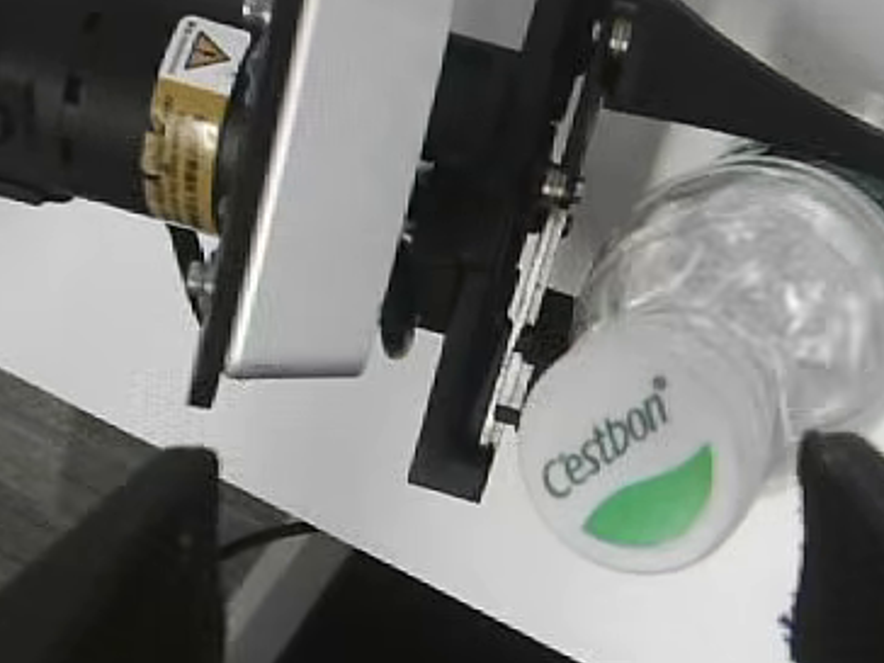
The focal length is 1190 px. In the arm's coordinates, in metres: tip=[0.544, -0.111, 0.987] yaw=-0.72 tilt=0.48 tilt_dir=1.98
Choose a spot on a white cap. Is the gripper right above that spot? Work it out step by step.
White cap: at (647, 428)
Spot straight below the gripper: (628, 419)
Gap right in the picture ≈ 0.002 m
Gap up in the picture ≈ -0.001 m
Picture right, in the arm's axes = (cos(yaw), sin(yaw)) = (cos(-0.72), sin(-0.72)) = (0.752, -0.659)
Picture up, in the arm's axes = (-sin(yaw), cos(yaw)) = (0.659, 0.752)
Move = gap right * picture right + gap up * picture up = 0.002 * (0.752, -0.659) + (-0.001) * (0.659, 0.752) = (0.001, -0.002) m
New position = tip + move = (0.544, -0.111) + (0.001, -0.002) = (0.545, -0.113) m
Length of the move = sqrt(0.001^2 + (-0.002)^2) = 0.002 m
Lined up (within 0.02 m)? 0.002 < 0.02, so yes
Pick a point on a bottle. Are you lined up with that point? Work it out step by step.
Bottle: at (754, 312)
Spot straight below the gripper: (628, 419)
Gap right in the picture ≈ 0.005 m
Gap up in the picture ≈ 0.005 m
Picture right, in the arm's axes = (cos(yaw), sin(yaw)) = (cos(-0.72), sin(-0.72)) = (0.752, -0.659)
Picture up, in the arm's axes = (-sin(yaw), cos(yaw)) = (0.659, 0.752)
Move = gap right * picture right + gap up * picture up = 0.005 * (0.752, -0.659) + 0.005 * (0.659, 0.752) = (0.007, 0.000) m
New position = tip + move = (0.544, -0.111) + (0.007, 0.000) = (0.551, -0.111) m
Length of the move = sqrt(0.007^2 + 0.000^2) = 0.007 m
Lined up (within 0.02 m)? 0.007 < 0.02, so yes
